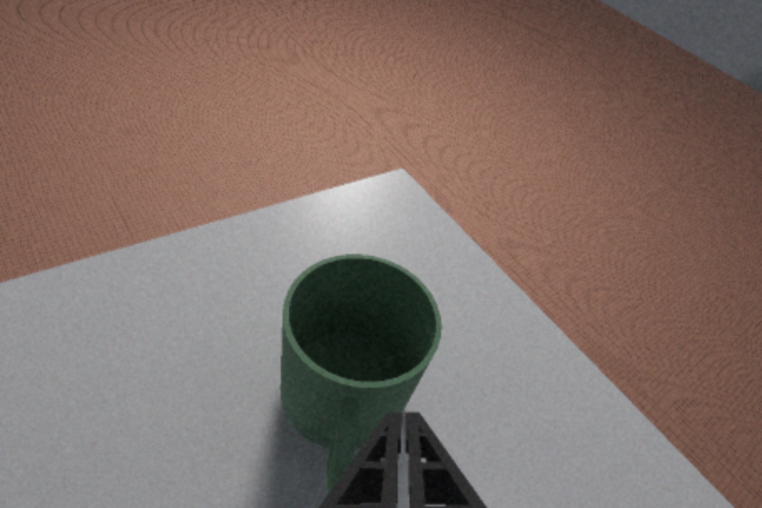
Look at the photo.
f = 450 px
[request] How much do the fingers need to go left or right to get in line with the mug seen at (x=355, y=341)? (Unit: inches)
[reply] 1.3 in left
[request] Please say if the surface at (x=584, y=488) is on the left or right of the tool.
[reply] right
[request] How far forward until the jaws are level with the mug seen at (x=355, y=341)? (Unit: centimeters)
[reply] 17.3 cm
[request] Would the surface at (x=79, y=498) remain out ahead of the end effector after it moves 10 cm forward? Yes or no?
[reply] no
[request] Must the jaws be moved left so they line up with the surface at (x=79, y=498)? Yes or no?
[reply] yes
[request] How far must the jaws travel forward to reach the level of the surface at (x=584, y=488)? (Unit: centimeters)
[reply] 13.7 cm
